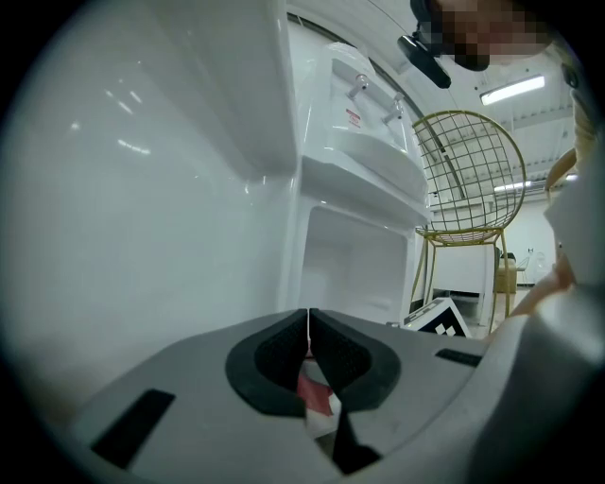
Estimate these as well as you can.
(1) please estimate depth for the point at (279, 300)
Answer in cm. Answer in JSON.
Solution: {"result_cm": 11.2}
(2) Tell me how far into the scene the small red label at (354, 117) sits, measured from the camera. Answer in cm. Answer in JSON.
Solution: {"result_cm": 21.6}
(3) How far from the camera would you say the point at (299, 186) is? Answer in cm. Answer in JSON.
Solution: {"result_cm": 14.6}
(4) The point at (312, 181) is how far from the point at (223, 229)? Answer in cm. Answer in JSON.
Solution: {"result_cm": 12.0}
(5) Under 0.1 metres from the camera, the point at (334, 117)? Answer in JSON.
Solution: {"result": false}
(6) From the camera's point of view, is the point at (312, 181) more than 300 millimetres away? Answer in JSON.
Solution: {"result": false}
